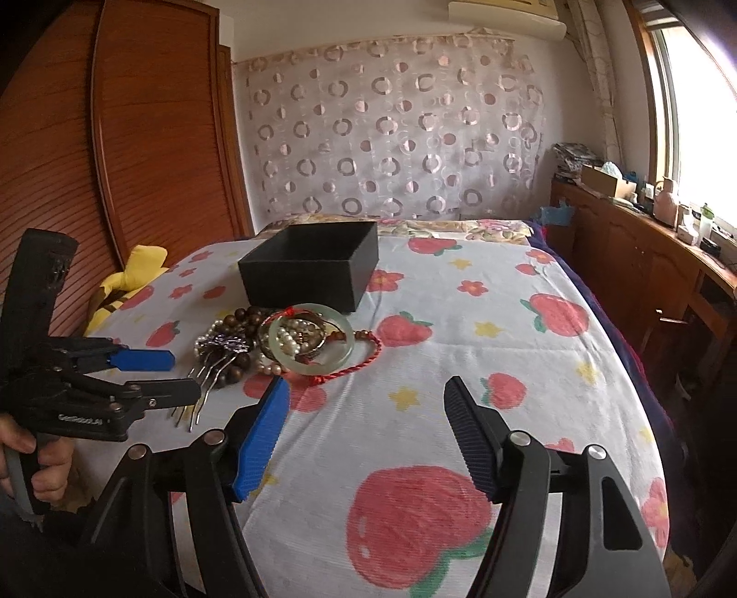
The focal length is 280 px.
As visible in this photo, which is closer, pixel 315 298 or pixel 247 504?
pixel 247 504

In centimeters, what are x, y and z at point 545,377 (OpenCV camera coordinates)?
(13.9, 5.3, 18.6)

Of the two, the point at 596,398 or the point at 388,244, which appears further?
the point at 388,244

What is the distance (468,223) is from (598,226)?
82.8 centimetres

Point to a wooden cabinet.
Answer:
[645,276]

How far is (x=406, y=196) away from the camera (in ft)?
6.579

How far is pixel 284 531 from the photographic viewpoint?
113 millimetres

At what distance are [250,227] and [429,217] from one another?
1.523 metres

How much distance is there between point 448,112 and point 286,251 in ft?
6.280

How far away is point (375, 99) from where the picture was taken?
5.297 ft

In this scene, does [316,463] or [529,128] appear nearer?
[316,463]

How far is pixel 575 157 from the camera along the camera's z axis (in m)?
1.363

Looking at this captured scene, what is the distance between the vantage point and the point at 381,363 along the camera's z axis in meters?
0.220

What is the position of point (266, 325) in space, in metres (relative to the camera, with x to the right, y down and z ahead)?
(-0.086, 0.013, 0.235)

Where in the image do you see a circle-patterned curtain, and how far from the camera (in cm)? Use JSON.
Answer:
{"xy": [392, 129], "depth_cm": 173.4}

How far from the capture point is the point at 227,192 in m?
1.219

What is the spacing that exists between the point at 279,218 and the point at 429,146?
134.4 centimetres

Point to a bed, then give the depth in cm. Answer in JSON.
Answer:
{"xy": [461, 368], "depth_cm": 20.7}

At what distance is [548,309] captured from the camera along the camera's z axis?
10.14 inches

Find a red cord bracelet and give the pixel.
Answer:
(364,354)

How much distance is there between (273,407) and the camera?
91 mm
